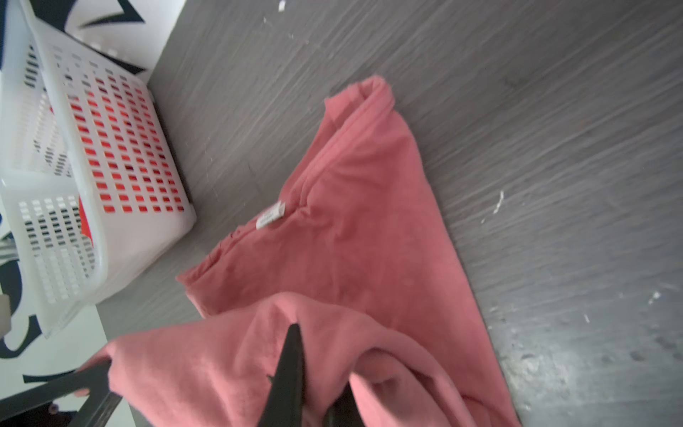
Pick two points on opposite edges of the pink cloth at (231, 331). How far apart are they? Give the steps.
Physical size ≈ 21.5 cm
Opposite edges: (109, 377), (453, 248)
Size in the image = √((453 - 109)² + (377 - 248)²) = 367 px
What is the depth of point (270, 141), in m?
0.217
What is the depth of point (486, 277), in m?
0.142
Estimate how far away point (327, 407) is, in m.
0.062
